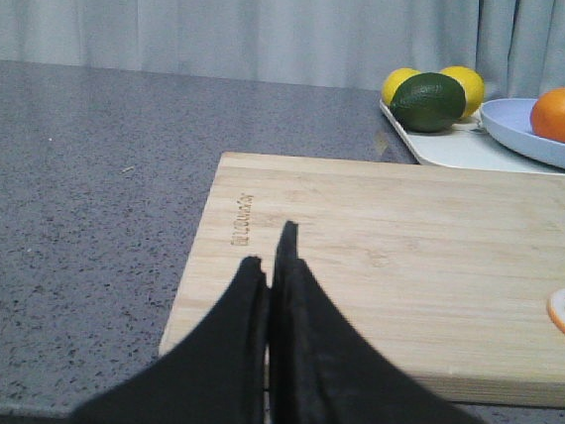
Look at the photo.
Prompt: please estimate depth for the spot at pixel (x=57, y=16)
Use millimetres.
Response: Estimated at 712 millimetres.

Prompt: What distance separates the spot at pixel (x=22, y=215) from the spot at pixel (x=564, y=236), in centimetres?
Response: Roughly 35.3 centimetres in a straight line.

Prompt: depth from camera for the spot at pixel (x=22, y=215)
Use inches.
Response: Around 12.7 inches.

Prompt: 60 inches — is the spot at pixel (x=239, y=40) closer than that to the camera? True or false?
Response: true

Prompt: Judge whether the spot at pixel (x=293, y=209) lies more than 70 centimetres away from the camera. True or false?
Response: false

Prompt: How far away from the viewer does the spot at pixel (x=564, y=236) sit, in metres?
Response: The depth is 0.319 metres.

